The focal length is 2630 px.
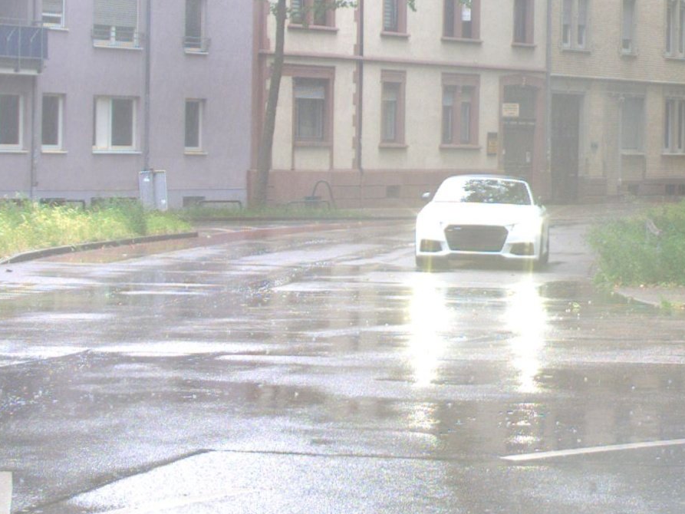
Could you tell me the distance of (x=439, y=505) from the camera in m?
11.0

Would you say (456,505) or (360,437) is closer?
(456,505)

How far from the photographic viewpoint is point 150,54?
68.4 meters

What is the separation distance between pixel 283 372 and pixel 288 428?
326 centimetres

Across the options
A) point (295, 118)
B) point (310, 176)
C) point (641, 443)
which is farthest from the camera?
point (310, 176)

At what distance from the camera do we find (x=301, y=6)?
221 feet

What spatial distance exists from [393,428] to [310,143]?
200 feet

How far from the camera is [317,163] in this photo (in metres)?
74.6

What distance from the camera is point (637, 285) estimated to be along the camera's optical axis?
32031 millimetres

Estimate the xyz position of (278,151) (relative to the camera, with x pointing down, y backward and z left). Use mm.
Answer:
(-2909, -73153, 1789)

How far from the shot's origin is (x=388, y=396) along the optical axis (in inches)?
610

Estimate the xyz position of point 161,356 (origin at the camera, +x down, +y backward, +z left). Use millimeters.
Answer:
(667, -17937, 1230)

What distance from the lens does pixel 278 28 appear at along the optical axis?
72988mm

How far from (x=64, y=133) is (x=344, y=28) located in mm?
12470

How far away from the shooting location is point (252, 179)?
2848 inches

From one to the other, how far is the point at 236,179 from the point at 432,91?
10.3 metres

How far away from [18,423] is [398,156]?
4850 cm

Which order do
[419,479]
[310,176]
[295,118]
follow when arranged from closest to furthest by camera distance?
[419,479] → [295,118] → [310,176]

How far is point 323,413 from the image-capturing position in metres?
14.1

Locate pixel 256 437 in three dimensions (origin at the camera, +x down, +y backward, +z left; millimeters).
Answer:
(869, -12766, 414)

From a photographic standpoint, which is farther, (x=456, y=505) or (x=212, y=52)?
(x=212, y=52)

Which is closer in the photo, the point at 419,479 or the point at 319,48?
the point at 419,479

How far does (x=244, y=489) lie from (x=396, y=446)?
1.88m
